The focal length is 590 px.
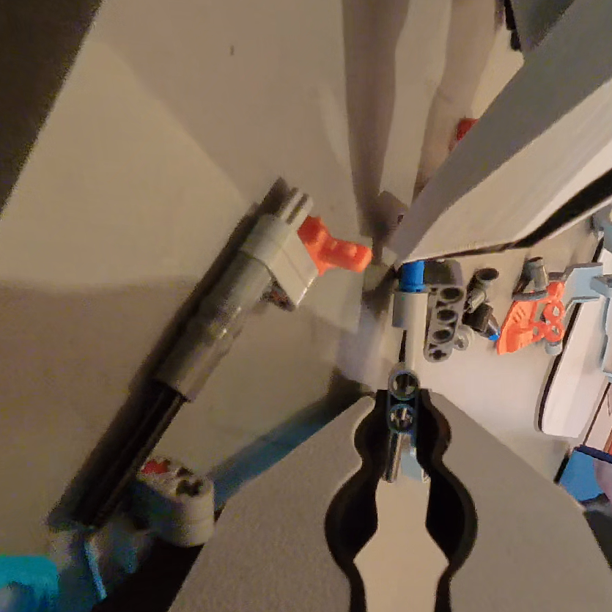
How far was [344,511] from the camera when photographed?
3.56 inches

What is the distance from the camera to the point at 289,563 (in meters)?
0.079

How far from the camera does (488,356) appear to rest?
214 millimetres

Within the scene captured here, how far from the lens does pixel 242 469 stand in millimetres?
116

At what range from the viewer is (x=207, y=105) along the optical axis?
0.308ft

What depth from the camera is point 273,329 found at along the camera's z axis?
0.376 ft

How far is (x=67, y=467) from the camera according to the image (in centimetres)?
8.6
